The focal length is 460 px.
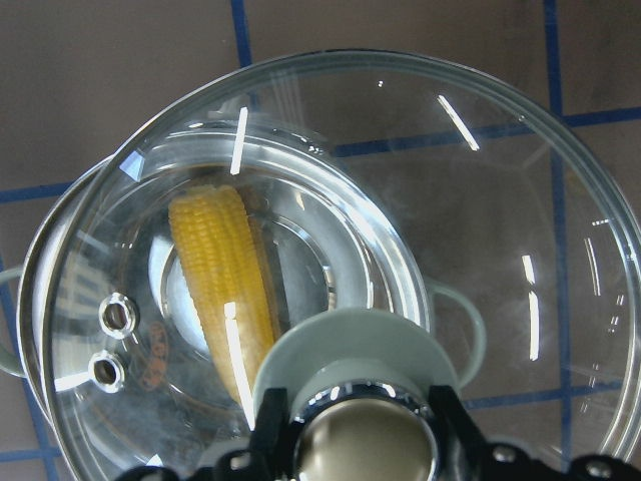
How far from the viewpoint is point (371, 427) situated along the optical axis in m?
0.125

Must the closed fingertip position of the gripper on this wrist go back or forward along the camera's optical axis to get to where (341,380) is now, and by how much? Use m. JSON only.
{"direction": "back", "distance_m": 0.025}

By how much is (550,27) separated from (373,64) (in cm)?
27.4

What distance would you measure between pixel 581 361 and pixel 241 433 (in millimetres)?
295

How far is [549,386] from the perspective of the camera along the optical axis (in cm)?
41.2

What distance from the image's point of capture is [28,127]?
1.258 feet

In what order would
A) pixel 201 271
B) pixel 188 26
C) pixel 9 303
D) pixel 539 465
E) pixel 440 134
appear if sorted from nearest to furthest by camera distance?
pixel 539 465
pixel 201 271
pixel 440 134
pixel 188 26
pixel 9 303

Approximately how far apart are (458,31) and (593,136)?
14.4 centimetres

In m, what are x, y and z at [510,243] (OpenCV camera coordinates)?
(0.147, 0.004, 0.371)

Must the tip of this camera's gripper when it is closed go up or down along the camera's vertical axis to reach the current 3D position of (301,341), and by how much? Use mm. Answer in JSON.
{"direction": "up", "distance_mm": 27}

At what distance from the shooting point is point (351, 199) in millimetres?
243

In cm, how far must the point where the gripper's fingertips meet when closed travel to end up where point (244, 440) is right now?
11.7

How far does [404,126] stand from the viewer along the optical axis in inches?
14.32

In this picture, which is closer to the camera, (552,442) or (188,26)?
(188,26)

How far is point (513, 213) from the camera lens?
0.356 meters

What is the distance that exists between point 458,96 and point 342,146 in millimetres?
212

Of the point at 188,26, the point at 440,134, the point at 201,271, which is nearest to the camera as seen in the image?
the point at 201,271

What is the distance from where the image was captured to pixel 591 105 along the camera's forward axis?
0.383 metres

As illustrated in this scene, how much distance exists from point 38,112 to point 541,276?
0.434 meters

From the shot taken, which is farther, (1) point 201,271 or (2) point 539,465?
(1) point 201,271

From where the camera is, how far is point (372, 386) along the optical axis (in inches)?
5.15

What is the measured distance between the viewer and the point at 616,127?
0.386 m

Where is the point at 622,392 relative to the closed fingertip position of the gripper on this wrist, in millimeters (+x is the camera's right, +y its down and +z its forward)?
(114, 5, 34)

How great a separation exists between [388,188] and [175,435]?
10.33 inches

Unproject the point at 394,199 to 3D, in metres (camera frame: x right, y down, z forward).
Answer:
(0.059, -0.033, 0.406)

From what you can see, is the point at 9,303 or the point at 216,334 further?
the point at 9,303

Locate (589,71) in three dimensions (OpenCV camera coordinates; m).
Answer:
(0.215, -0.136, 0.377)
